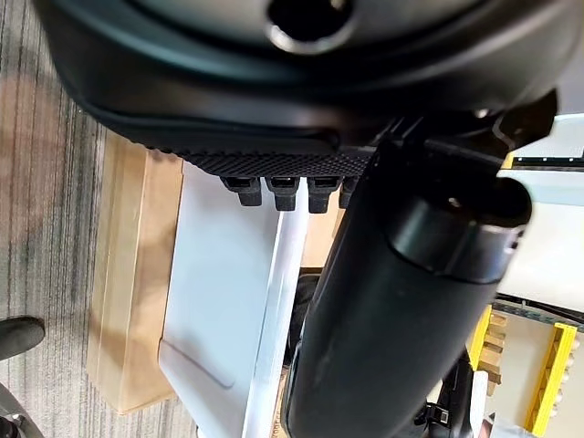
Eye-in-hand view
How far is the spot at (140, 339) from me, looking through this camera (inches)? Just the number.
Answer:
18.9
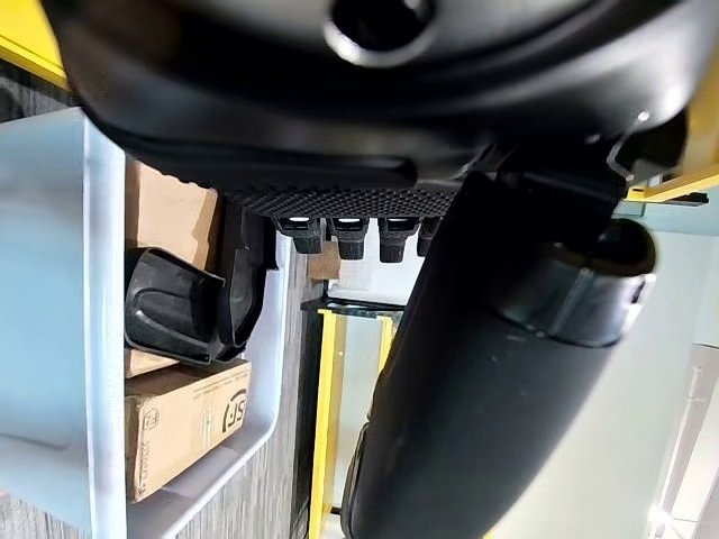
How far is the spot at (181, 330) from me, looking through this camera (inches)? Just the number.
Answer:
20.3
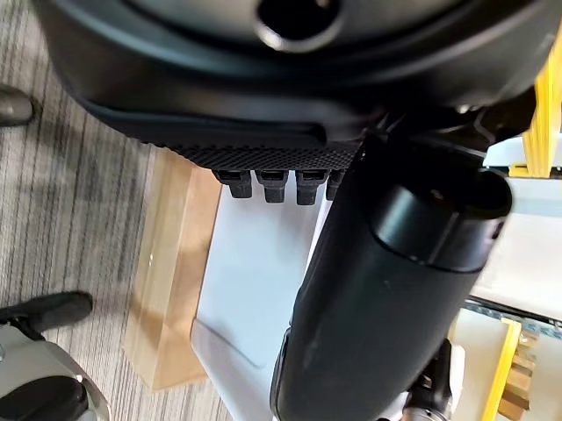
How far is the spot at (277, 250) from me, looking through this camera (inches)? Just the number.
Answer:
13.9
